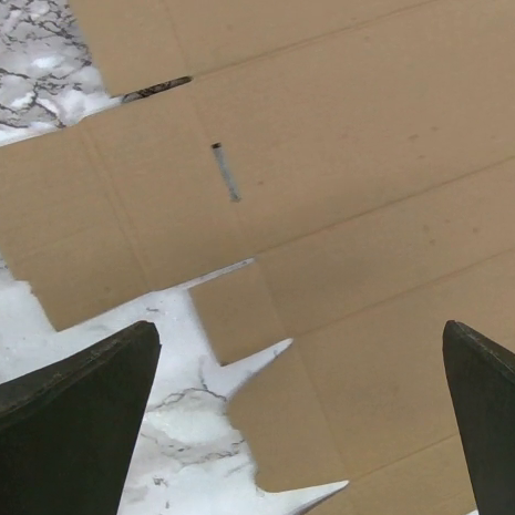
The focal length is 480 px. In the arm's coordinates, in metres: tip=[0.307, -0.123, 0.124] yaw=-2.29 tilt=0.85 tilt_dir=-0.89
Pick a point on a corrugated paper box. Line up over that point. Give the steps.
Corrugated paper box: pixel (354, 155)
Spot straight below the gripper: (267, 298)
Offset right in the image ≈ 0.046 m
Offset up in the image ≈ 0.076 m
Image right, in the arm's axes = (cos(yaw), sin(yaw)) = (cos(-2.29), sin(-2.29)) = (-0.659, -0.752)
Image up, in the arm's axes = (-sin(yaw), cos(yaw)) = (0.752, -0.659)
Move = offset right × image right + offset up × image up = 0.046 × (-0.659, -0.752) + 0.076 × (0.752, -0.659) = (0.027, -0.085) m
Goal = tip + move = (0.307, -0.123) + (0.027, -0.085) = (0.334, -0.208) m
Distance to move = √(0.027² + (-0.085)²) = 0.089 m
Lined up to begin with (within 0.02 m)? 0.089 ≥ 0.02, so no
